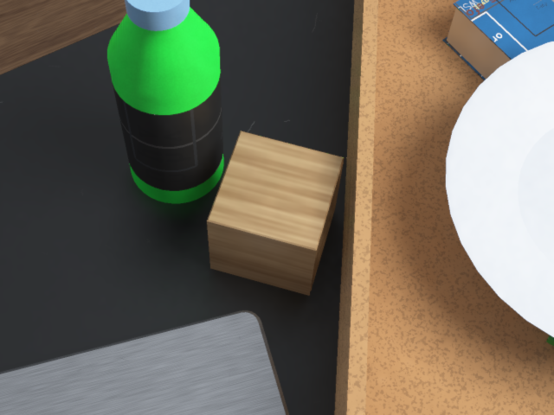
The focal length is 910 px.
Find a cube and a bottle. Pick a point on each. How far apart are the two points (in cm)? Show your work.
Cube: at (273, 212), depth: about 47.4 cm
Bottle: at (169, 98), depth: about 45.0 cm
Difference in the image plane: about 7.6 cm
Depth difference = 47.4 - 45.0 = 2.4 cm
Distance = sqrt(difference in the image plane^2 + depth difference^2) = sqrt(7.6^2 + 2.4^2) = 8.0 cm
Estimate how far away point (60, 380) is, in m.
0.47
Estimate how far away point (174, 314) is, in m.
0.51
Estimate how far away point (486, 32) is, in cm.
56.2
